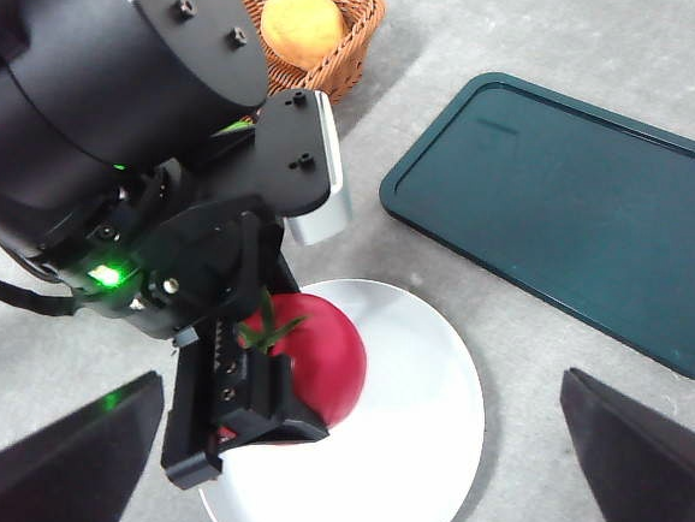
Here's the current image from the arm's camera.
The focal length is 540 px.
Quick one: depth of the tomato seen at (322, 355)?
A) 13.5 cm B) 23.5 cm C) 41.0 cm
B

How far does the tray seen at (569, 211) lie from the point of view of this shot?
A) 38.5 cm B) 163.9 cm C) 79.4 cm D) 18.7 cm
A

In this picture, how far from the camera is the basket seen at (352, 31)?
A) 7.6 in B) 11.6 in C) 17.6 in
C

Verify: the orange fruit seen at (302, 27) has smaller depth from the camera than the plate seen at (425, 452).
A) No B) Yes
A

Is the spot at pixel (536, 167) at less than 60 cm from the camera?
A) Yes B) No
A

